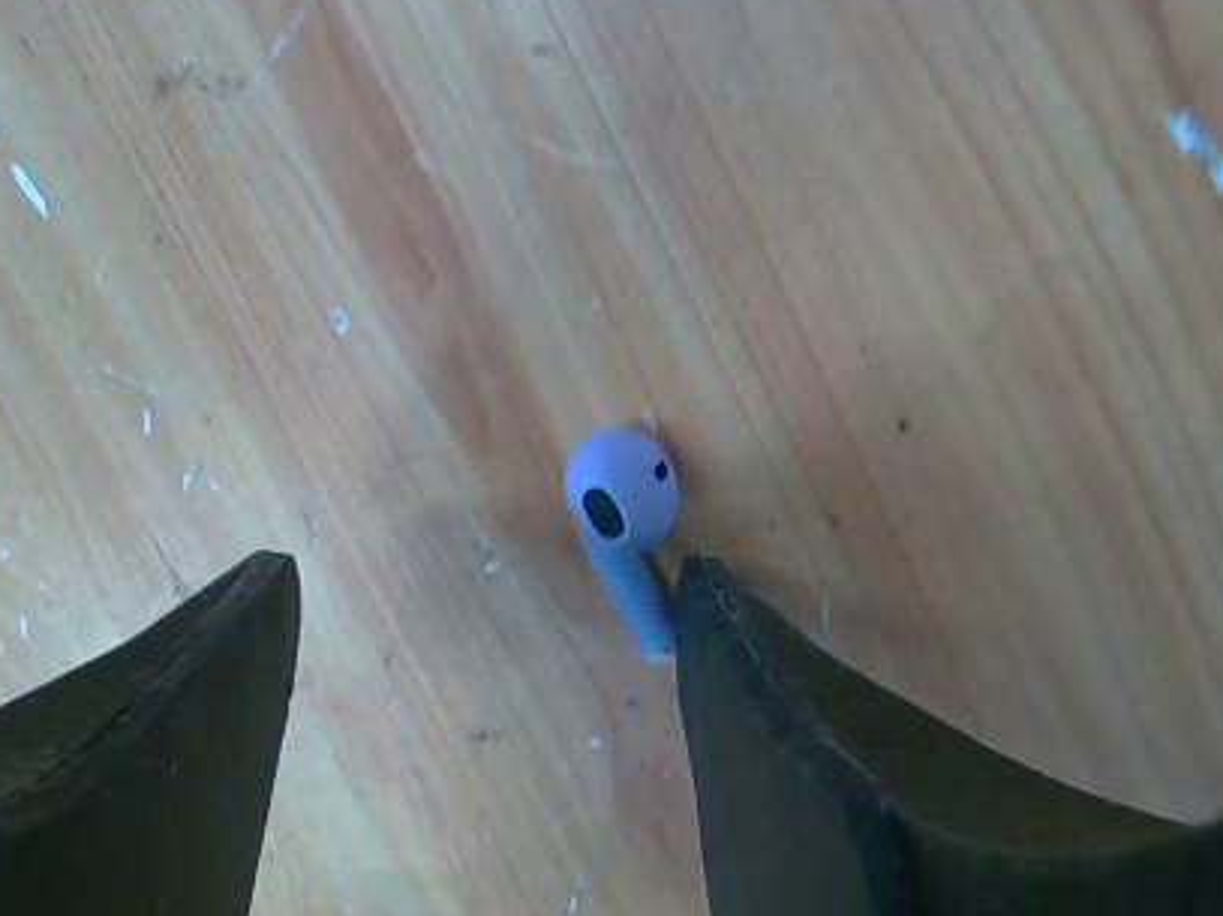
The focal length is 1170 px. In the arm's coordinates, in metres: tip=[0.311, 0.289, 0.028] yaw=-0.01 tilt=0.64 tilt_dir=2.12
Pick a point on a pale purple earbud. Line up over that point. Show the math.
Pale purple earbud: at (620, 479)
Spot straight below the gripper: (522, 548)
Gap right in the picture ~ 0.018 m
Gap up in the picture ~ 0.017 m
Picture right, in the arm's axes = (cos(yaw), sin(yaw)) = (cos(-0.01), sin(-0.01)) = (1.000, -0.010)
Picture up, in the arm's axes = (-sin(yaw), cos(yaw)) = (0.010, 1.000)
Move = gap right * picture right + gap up * picture up = 0.018 * (1.000, -0.010) + 0.017 * (0.010, 1.000) = (0.018, 0.017) m
Target = tip + move = (0.311, 0.289) + (0.018, 0.017) = (0.329, 0.306) m
Length of the move = sqrt(0.018**2 + 0.017**2) = 0.025 m
Already lined up (within 0.02 m)? 0.025 >= 0.02, so no
